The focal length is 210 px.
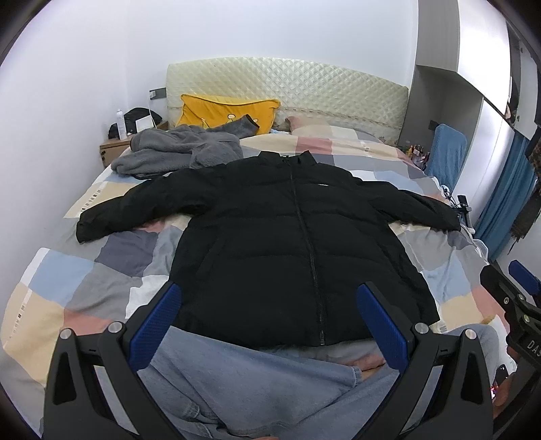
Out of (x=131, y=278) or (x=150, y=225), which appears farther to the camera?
(x=150, y=225)

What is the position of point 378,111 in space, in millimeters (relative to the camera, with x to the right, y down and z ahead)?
(744, -753, 1116)

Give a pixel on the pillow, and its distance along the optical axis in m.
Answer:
(222, 110), 1.080 m

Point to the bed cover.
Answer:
[68,281]

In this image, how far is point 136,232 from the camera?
1.547ft

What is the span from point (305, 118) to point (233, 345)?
4.037 feet

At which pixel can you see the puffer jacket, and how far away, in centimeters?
(290, 244), 39.8 centimeters

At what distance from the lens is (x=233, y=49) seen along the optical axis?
0.980 meters

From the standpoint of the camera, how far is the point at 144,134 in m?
0.783

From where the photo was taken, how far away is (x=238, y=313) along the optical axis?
281 millimetres

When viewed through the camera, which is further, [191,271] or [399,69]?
[399,69]

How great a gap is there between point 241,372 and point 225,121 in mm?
1183

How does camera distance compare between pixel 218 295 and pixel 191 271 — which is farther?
pixel 191 271

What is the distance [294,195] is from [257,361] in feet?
1.420

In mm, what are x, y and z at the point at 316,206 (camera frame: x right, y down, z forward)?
(127, -43, 528)

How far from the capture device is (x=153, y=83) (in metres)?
1.106

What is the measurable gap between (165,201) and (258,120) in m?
0.799

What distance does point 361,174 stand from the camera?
30.62 inches

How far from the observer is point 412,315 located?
0.282 meters

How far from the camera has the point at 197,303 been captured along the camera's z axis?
0.952ft
